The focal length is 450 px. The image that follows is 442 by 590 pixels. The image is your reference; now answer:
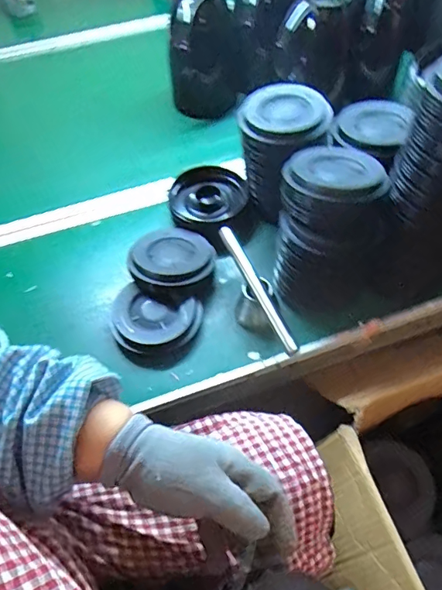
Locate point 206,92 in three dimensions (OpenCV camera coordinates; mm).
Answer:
(-28, -381, 859)

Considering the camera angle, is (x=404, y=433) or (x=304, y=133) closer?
(x=304, y=133)

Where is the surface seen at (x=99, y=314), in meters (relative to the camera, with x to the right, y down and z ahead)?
(-0.169, 0.028, 0.627)

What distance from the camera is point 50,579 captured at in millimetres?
261

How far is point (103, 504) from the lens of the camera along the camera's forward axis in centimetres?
39.7

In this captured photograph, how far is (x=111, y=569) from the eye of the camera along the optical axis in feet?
1.233

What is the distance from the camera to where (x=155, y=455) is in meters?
0.313

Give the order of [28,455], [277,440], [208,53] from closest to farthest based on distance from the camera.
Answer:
[28,455], [277,440], [208,53]

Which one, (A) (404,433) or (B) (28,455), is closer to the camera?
(B) (28,455)

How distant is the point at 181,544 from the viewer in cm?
37.9

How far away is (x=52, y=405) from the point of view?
1.013 feet

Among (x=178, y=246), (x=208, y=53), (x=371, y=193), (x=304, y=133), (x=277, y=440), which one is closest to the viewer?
(x=277, y=440)

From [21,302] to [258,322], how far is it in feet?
1.102

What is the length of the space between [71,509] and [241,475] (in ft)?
0.559

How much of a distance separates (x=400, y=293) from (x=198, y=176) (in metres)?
0.352

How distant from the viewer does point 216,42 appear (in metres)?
0.822

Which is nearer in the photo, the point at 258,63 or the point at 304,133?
the point at 304,133

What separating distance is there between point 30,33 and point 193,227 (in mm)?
838

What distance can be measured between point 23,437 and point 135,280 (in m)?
0.346

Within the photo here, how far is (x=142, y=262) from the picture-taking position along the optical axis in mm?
628

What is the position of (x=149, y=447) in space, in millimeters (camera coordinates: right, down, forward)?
(-51, 108, 317)

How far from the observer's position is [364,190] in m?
0.532

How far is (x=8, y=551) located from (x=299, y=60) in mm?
828
